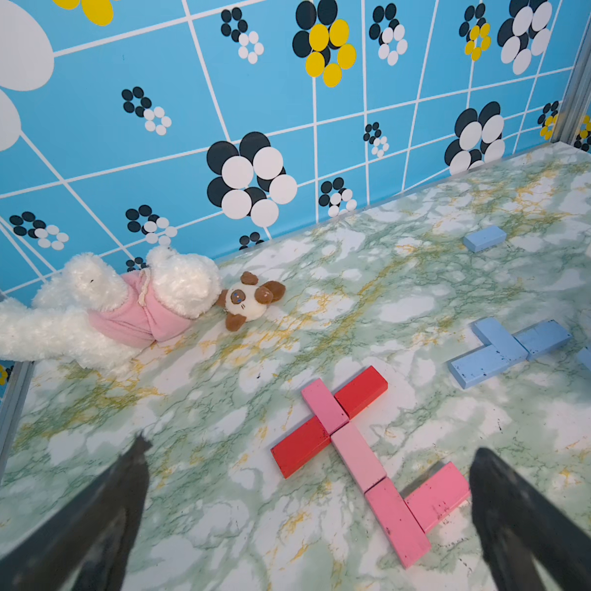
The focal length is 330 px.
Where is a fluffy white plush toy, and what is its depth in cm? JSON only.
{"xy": [97, 314], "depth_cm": 40.1}
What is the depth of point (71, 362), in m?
0.497
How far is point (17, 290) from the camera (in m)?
0.566
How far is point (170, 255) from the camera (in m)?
0.466
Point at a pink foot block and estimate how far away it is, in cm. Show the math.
Pixel: (442, 493)
Opposite edges: (414, 517), (463, 476)
Size in pixels = √((463 − 414)² + (517 − 476)²) = 64 px
Actual size ≈ 6.0 cm
Depth = focal length × actual size ÷ size in pixels = 330 × 6.0 ÷ 64 = 30.9 cm
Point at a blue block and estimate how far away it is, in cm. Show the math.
Pixel: (488, 237)
Opposite edges: (466, 245), (503, 231)
Size in pixels = √((503 − 466)² + (245 − 231)²) = 40 px
Actual size ≈ 6.7 cm
Depth = focal length × actual size ÷ size in pixels = 330 × 6.7 ÷ 40 = 55.3 cm
